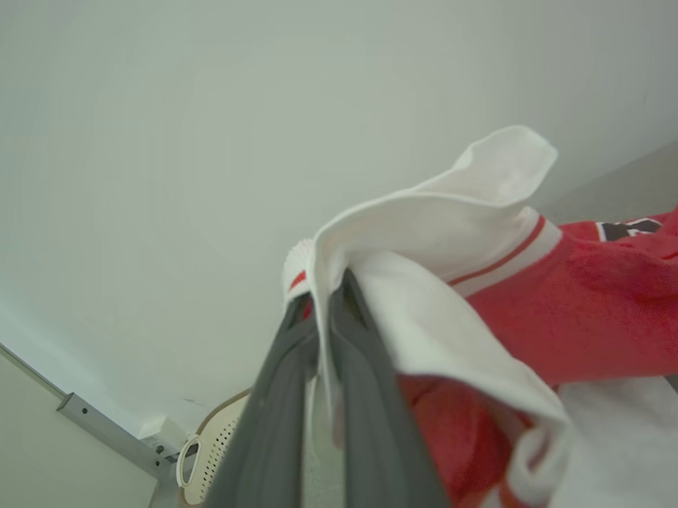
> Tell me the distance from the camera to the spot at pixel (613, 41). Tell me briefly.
Roughly 41.6 cm.
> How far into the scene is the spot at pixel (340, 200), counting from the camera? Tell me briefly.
50.1 cm, roughly.
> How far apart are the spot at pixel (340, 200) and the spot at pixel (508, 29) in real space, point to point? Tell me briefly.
About 29.6 cm apart.
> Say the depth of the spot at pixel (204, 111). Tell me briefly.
I'd say 45.6 cm.
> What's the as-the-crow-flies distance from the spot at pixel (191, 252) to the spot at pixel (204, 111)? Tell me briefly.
Just about 21.4 cm.
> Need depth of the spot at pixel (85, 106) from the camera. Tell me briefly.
Somewhere near 45.0 cm.
